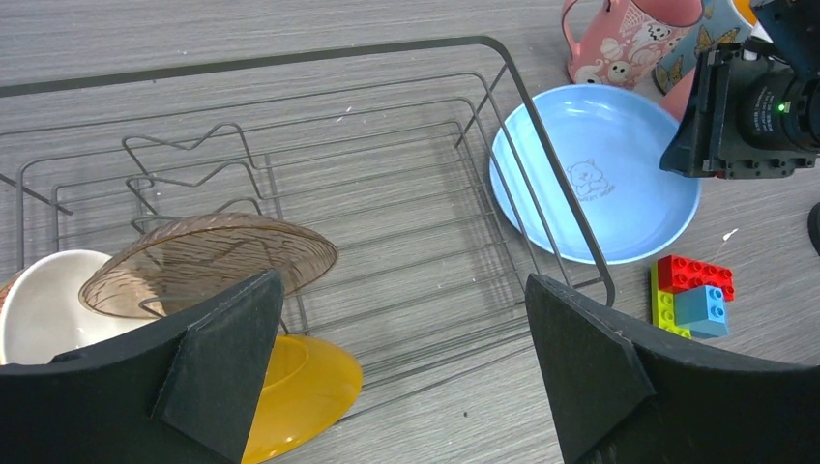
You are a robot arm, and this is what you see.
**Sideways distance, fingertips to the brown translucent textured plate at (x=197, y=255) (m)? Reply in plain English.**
Seen from the wrist camera, the brown translucent textured plate at (x=197, y=255) is offset from the fingertips by 0.12 metres to the left.

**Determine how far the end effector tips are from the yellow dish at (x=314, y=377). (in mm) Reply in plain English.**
From the fingertips, the distance to the yellow dish at (x=314, y=377) comes to 119 millimetres.

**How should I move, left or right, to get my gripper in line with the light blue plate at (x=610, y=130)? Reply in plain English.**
To reach the light blue plate at (x=610, y=130), the hand has to go right.

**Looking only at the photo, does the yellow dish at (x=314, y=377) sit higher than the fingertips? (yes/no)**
No.

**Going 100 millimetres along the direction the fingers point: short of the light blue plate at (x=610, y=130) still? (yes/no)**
Yes

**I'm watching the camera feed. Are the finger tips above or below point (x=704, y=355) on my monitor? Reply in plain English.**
The finger tips appear above point (x=704, y=355) in the frame.

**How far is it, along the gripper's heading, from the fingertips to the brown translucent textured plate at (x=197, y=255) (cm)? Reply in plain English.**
Along the tool axis, the brown translucent textured plate at (x=197, y=255) sits beyond the tool tip by 6 centimetres.

